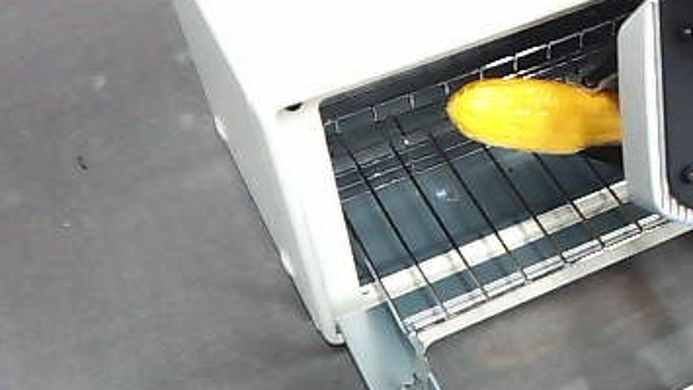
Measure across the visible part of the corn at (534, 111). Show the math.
Physical span ≈ 2.8 cm
Opposite edges: (531, 151), (538, 81)
Span in pixels = √((538 − 531)² + (151 − 81)²) = 70 px
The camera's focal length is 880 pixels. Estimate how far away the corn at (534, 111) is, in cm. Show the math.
Depth = focal length × physical span ÷ span in pixels = 880 × 2.8 ÷ 70 = 35.2 cm
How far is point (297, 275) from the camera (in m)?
0.49
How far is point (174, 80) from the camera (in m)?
0.66
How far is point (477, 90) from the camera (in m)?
0.36
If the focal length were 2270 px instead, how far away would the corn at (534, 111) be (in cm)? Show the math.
Depth = focal length × physical span ÷ span in pixels = 2270 × 2.8 ÷ 70 = 90.8 cm
